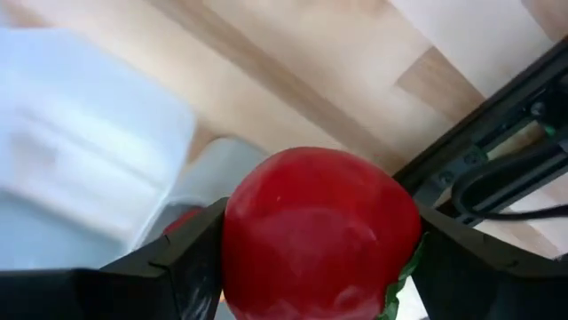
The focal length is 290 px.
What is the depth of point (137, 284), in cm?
5.1
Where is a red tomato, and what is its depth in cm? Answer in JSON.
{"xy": [322, 227], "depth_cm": 7.5}
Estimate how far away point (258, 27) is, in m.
0.179
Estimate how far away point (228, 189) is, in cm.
25.7
